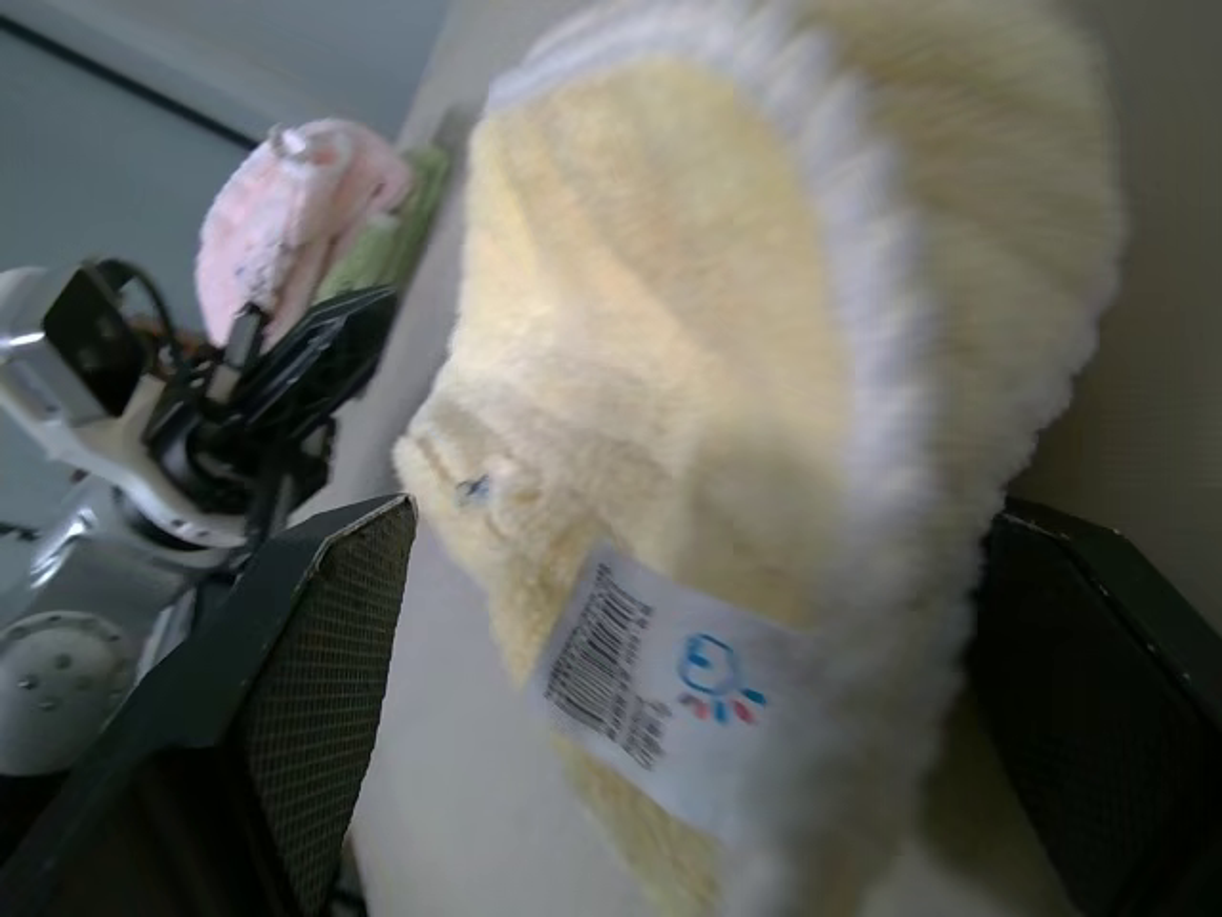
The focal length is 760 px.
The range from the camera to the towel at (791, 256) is 7.6 centimeters.
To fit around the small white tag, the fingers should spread 2.4 centimeters.
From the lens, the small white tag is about 8.6 centimeters away.
